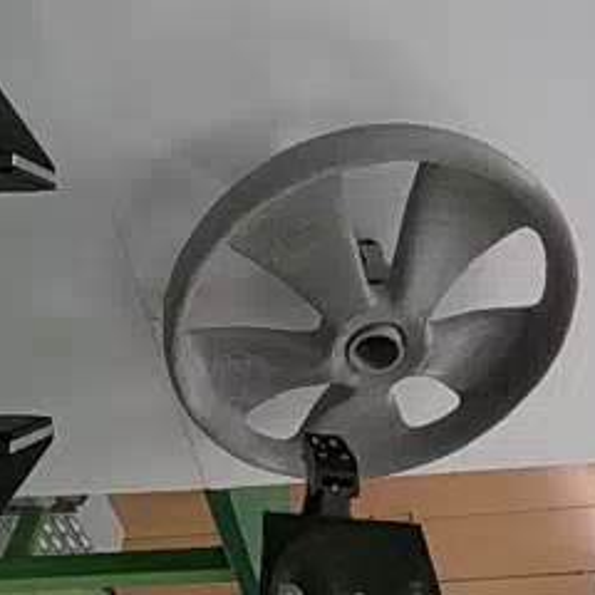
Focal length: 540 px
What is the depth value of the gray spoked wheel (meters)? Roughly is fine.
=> 0.41 m.
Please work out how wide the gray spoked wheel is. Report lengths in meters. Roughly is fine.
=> 0.27 m.
